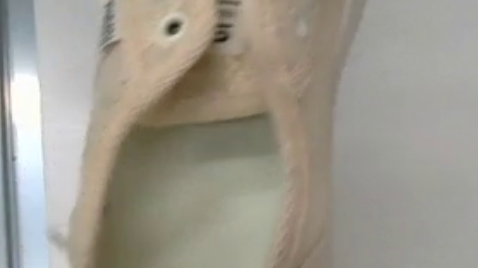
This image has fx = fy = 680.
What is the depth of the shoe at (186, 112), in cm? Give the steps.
True size ≈ 6.6 cm
Edges: (96, 102), (330, 130)
Size in the image = √((330 − 96)² + (130 − 102)²) = 236 px
Distance from the camera = focal length × true size / size in the image = 680 × 6.6 / 236 = 19.0 cm
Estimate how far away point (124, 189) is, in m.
0.187
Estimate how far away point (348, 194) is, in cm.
40.5
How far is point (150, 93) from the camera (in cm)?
17.5
